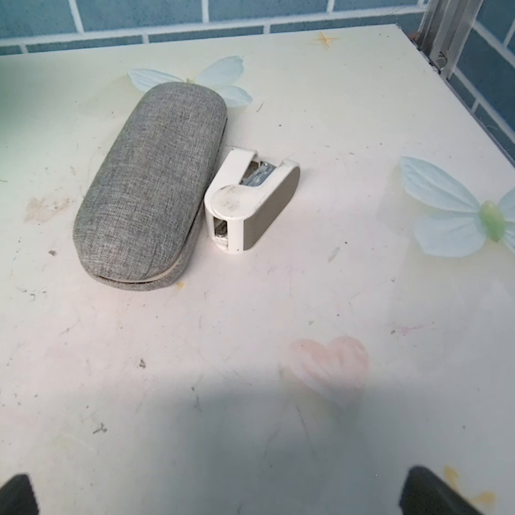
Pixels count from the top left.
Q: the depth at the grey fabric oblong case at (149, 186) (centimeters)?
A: 19.9 centimeters.
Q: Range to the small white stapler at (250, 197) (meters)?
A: 0.202 meters.
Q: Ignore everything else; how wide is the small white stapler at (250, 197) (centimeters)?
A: 4.3 centimeters.
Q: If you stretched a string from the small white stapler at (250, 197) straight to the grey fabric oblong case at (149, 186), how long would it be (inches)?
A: 2.1 inches.
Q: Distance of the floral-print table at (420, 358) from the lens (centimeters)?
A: 17.6 centimeters.
